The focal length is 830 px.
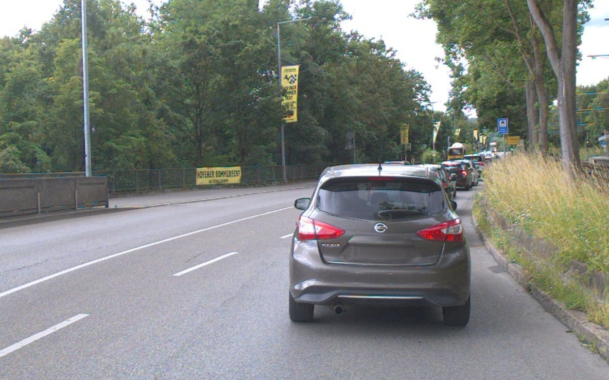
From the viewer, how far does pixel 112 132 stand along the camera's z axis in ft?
128

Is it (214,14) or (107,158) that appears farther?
(214,14)

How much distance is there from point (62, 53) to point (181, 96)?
1343cm

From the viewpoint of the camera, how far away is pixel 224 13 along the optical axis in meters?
58.0

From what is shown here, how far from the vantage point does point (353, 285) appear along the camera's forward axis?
7.52 metres

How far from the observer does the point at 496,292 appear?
10123 mm

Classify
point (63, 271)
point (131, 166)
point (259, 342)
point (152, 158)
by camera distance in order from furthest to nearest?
point (152, 158), point (131, 166), point (63, 271), point (259, 342)

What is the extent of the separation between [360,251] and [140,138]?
1400 inches

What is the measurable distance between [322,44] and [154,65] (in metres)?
26.5

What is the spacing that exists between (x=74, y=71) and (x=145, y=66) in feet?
15.0

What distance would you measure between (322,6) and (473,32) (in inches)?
1564

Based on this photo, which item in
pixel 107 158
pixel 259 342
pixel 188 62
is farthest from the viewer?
pixel 188 62

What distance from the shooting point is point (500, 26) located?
114 feet

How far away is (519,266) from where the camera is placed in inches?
451

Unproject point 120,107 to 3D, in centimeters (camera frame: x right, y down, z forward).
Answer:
(-909, -390, 4120)

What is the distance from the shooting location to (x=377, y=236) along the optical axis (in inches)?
299

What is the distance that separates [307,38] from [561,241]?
52545 mm

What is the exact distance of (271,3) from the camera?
198 feet

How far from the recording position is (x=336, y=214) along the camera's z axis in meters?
7.75

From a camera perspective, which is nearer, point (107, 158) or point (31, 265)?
point (31, 265)

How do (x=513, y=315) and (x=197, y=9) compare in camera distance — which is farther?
(x=197, y=9)

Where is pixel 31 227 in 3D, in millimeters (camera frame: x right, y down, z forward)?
(-6448, 836, 19824)

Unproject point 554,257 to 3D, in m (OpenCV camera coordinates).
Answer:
(3.25, 0.84, 10.77)
